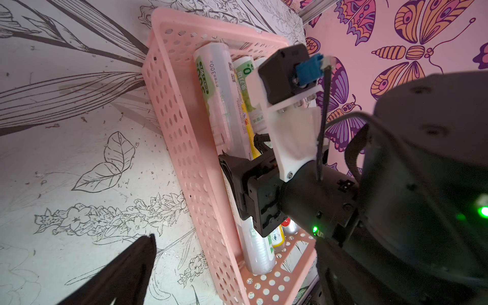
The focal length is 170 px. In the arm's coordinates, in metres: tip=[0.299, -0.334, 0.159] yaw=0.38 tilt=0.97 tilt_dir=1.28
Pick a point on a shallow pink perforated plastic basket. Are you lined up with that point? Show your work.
Shallow pink perforated plastic basket: pixel (182, 31)
Where the gripper would land, going straight down: (152, 218)
Offset right in the picture ≈ -0.014 m (measured in the arm's xy plane; from this camera angle, the point appears right of the landing spot)
Offset up in the picture ≈ 0.175 m
Picture right, in the arm's axes = (cos(yaw), sin(yaw)) = (cos(0.38), sin(0.38)) = (0.929, 0.371)
Picture up, in the arm's axes = (-sin(yaw), cos(yaw)) = (-0.371, 0.929)
Move = offset right * picture right + offset up * picture up = -0.014 * (0.929, 0.371) + 0.175 * (-0.371, 0.929) = (-0.078, 0.157) m
Goal = tip + move = (0.299, -0.334) + (-0.078, 0.157) = (0.221, -0.177) m
Length of the move = sqrt((-0.078)^2 + 0.157^2) = 0.175 m
Lined up (within 0.02 m)? 0.175 >= 0.02, so no
